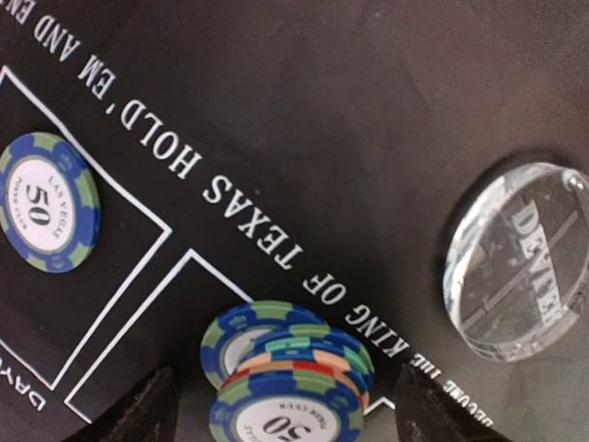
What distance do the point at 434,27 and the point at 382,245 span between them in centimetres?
5.4

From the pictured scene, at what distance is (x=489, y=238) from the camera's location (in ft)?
0.251

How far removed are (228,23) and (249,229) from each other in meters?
0.048

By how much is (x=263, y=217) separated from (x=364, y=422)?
80mm

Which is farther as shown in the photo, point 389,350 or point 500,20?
point 389,350

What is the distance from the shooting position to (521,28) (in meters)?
0.063

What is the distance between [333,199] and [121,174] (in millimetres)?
51

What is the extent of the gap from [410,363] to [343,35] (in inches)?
3.57

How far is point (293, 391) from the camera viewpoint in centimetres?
6.9

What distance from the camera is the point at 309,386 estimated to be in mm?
69

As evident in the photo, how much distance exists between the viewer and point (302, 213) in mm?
76

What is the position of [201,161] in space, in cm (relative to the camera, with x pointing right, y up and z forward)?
(-2.1, 1.3, 7.2)

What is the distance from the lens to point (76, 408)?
99 millimetres

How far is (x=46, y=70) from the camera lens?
0.063 metres

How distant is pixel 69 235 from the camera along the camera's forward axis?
0.246 ft

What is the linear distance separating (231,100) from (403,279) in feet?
0.198

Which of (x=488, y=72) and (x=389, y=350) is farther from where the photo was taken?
(x=389, y=350)

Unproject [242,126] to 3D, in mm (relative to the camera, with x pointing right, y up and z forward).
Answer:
(-11, 21, 70)

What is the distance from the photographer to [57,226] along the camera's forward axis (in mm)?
74

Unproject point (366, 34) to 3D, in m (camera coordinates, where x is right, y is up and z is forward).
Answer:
(0.016, 0.041, 0.064)
